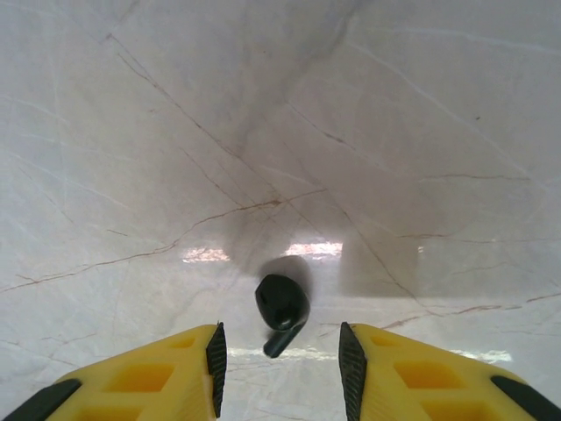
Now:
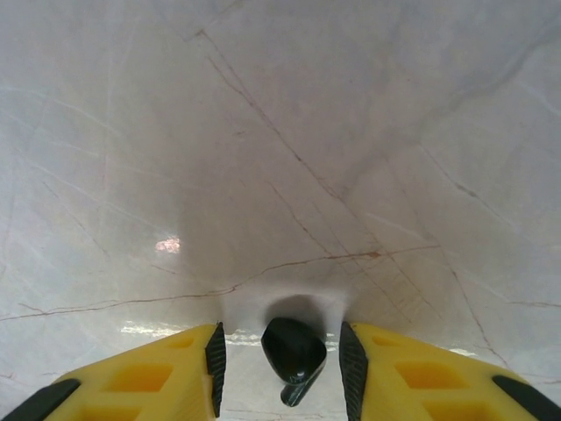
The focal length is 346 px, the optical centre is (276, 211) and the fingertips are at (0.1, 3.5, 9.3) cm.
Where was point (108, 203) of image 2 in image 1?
[67, 180]
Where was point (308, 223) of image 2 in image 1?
[217, 180]
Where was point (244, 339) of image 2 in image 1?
[190, 290]
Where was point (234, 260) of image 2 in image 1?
[168, 219]
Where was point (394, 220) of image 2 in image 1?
[283, 170]
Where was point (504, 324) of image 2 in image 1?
[401, 258]
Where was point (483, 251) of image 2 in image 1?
[363, 190]
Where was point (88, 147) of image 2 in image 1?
[47, 135]
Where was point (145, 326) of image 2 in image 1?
[112, 286]
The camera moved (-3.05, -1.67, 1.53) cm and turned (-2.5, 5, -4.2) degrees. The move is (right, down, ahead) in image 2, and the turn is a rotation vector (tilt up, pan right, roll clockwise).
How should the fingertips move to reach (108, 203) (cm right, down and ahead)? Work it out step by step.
Same point in image 1: (67, 180)
Lens distortion: small
With the camera's turn undone = (67, 180) rotated by (2.5, -5, 4.2) degrees = (26, 145)
Parallax in x = 26 - 108 = -82 px
Pixels from centre = 26 - 276 = -250 px
Depth = (focal length * move right - pixels from centre * move ahead) / parallax = (346 * (-3.05) - (-250) * 1.53) / (-82) = (-1055.3 - (-382.5)) / (-82) = -672.8 / (-82) = 8.2 cm
Right of the camera = (x - centre x) * depth / focal length = (108 - 276) * 8.2 / 346 = -4.0 cm
Down from the camera = (y - centre y) * depth / focal length = (203 - 211) * 8.2 / 346 = -0.2 cm
Offset = (right, down, depth) - fingertips = (-4.0, -0.2, 8.2) - (0.1, 3.5, 9.3) = (-4.1, -3.7, -1.1) cm
If I closed now, would that point be between the fingertips? no
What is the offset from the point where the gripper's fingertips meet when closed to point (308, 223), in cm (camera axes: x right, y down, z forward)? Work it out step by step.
Same point in image 1: (217, 180)
Lens distortion: small
With the camera's turn undone = (217, 180) rotated by (2.5, -5, 4.2) degrees = (188, 159)
Parallax in x = 188 - 308 = -120 px
Pixels from centre = 188 - 276 = -88 px
Depth = (focal length * move right - pixels from centre * move ahead) / parallax = (346 * (-3.05) - (-88) * 1.53) / (-120) = (-1055.3 - (-134.64)) / (-120) = -920.66 / (-120) = 7.7 cm
Right of the camera = (x - centre x) * depth / focal length = (308 - 276) * 7.7 / 346 = 0.7 cm
Down from the camera = (y - centre y) * depth / focal length = (223 - 211) * 7.7 / 346 = 0.3 cm
Offset = (right, down, depth) - fingertips = (0.7, 0.3, 7.7) - (0.1, 3.5, 9.3) = (0.6, -3.2, -1.6) cm
If I closed now, would that point be between the fingertips? no
